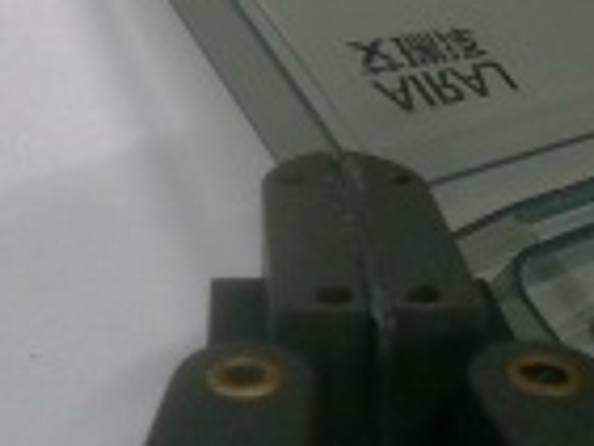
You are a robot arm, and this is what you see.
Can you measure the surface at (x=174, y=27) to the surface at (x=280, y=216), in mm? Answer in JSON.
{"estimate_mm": 65}
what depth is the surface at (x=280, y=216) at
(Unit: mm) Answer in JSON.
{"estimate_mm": 95}
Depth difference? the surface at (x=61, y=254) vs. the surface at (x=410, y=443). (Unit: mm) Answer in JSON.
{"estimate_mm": 42}
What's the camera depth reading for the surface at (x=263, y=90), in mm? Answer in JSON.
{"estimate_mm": 132}
